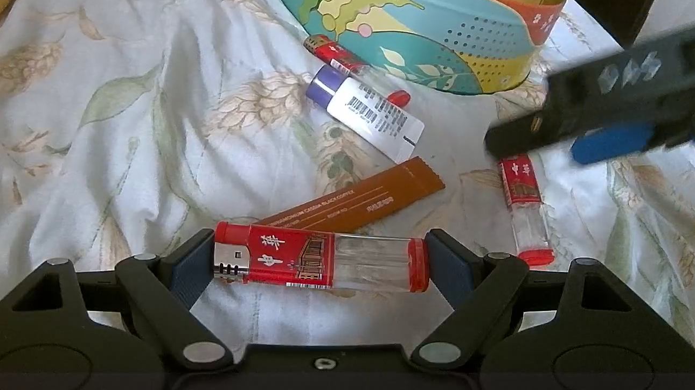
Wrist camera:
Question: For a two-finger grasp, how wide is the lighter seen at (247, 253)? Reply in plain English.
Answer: The real width of the lighter seen at (247, 253) is roughly 2.0 cm.

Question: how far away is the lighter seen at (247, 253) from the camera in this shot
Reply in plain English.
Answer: The camera sees the lighter seen at (247, 253) at a depth of 13.4 cm.

